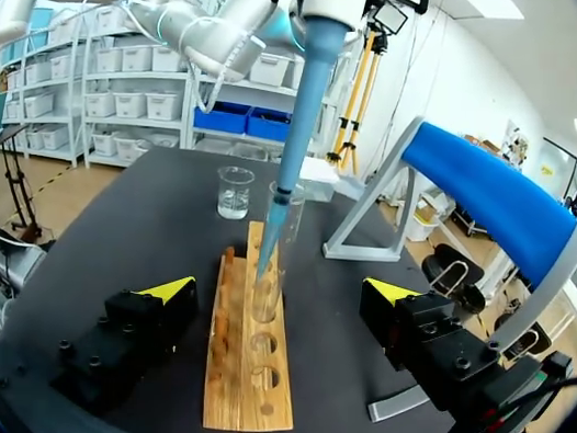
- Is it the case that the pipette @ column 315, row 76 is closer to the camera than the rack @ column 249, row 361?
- Yes
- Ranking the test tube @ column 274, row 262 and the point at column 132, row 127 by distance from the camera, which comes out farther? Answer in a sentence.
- Between the test tube @ column 274, row 262 and the point at column 132, row 127, the greater distance from the camera belongs to the point at column 132, row 127.
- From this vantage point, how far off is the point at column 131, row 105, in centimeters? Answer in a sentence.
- The point at column 131, row 105 appears at a camera distance of 146.0 cm.
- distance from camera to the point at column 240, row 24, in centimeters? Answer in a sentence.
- From the viewpoint of this photo, the point at column 240, row 24 is 23.1 cm away.
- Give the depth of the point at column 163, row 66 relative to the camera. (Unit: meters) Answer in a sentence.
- From the lens, the point at column 163, row 66 is about 1.351 m away.
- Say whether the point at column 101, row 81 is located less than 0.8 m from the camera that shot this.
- No
